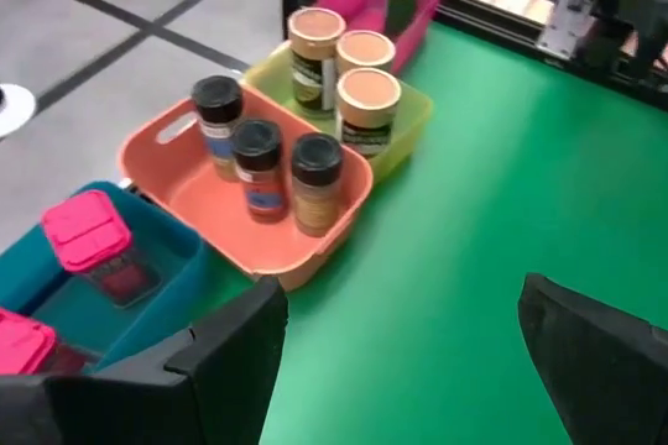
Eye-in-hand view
left or right the pink-lidded box at (84, 228): Left
the blue tray at (21, 283) L/R: Left
lateral correction for the orange tray at (167, 166): Left
fingertip plane to the orange tray at (167, 166): 30.5 cm
end effector to the pink-lidded box at (84, 228) axial: 18.6 cm
